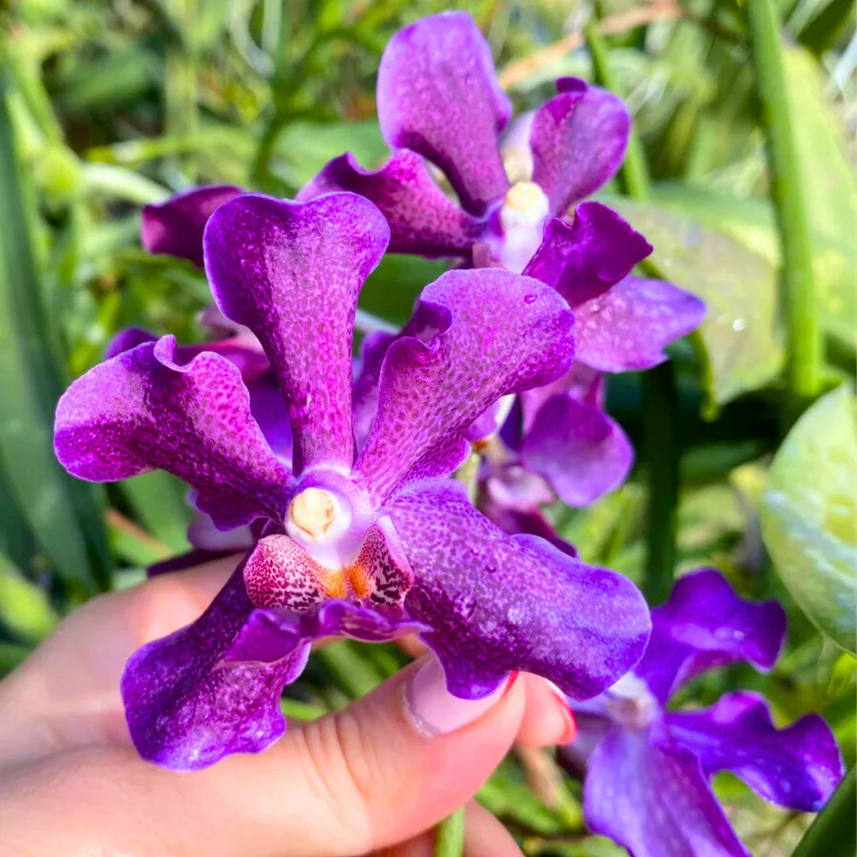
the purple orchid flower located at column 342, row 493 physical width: 3.1 inches
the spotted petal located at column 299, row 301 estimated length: 1.5 inches
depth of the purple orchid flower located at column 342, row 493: 7.3 inches
